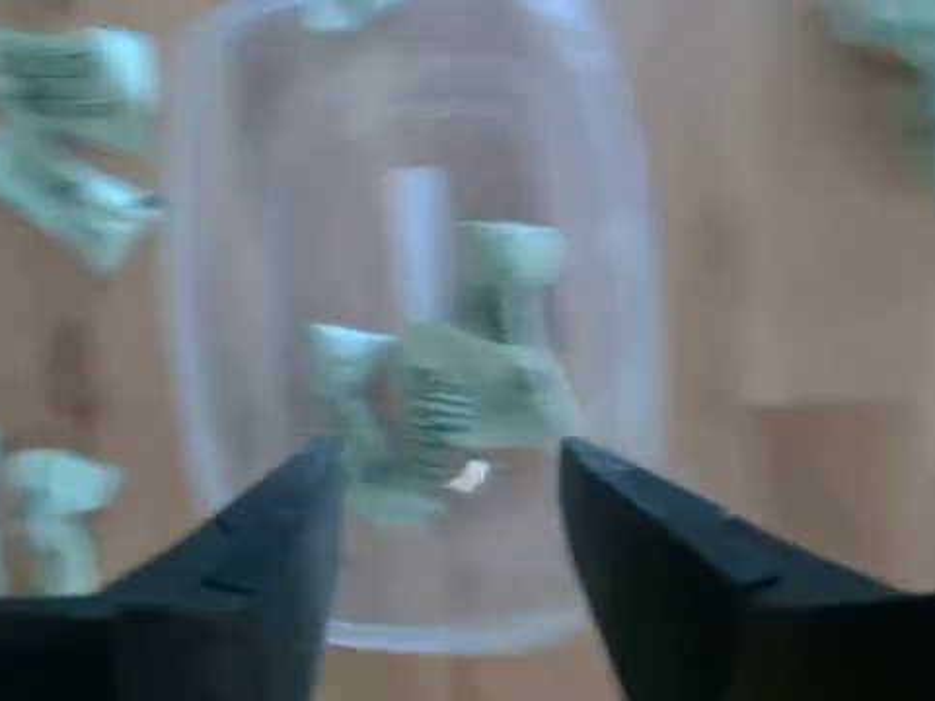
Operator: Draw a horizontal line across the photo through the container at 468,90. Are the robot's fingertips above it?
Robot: No.
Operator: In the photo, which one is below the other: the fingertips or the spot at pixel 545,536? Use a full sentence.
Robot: In the photo, the spot at pixel 545,536 is below the fingertips.
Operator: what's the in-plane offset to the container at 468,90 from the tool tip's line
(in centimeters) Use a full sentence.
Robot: Relative to where the gripper currently aims, the container at 468,90 lies 0.8 centimeters to the right and 6.2 centimeters up.
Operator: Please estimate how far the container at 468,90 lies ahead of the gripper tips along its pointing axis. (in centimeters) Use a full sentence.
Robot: Measured along the approach axis, the fingertips are short of the container at 468,90 by 9.1 centimeters.
